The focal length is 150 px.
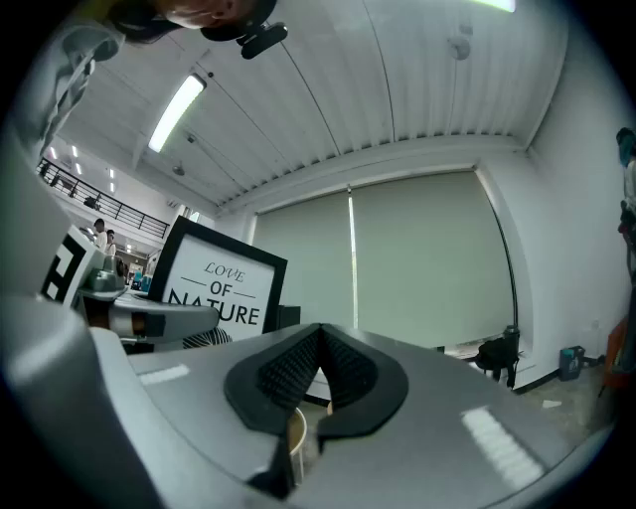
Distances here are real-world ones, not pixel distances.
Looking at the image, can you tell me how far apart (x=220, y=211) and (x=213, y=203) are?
254mm

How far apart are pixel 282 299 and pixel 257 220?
153.8 centimetres

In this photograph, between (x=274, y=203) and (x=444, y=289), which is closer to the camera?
(x=444, y=289)

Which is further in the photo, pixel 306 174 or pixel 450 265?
pixel 306 174

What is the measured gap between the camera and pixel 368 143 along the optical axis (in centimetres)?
161.6

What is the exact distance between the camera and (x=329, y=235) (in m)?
1.88

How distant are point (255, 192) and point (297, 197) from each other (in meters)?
0.85

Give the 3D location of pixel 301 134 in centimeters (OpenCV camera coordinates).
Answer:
(-21.6, -142.7, 155.3)

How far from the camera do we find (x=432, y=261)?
129.7 cm

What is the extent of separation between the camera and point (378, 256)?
1553 millimetres

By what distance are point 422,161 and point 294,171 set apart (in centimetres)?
177.3

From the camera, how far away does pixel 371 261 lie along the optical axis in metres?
1.57

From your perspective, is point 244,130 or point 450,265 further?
point 244,130

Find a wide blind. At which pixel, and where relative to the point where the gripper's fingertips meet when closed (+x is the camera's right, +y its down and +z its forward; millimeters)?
(428,258), offset (1114, 22, 1215)

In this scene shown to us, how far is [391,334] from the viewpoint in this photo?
1.27 metres

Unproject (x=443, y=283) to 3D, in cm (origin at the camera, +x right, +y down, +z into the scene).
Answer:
(120.9, 31.4, 119.8)

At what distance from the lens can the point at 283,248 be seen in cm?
213.7

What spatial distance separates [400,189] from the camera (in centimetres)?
164.0
